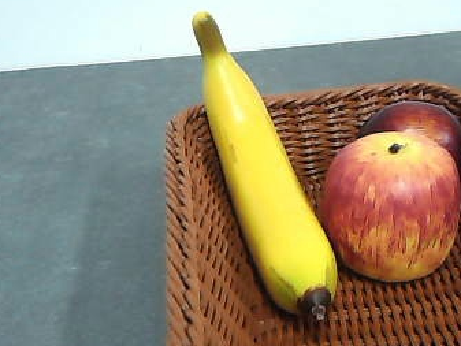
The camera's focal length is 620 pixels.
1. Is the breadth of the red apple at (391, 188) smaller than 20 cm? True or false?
true
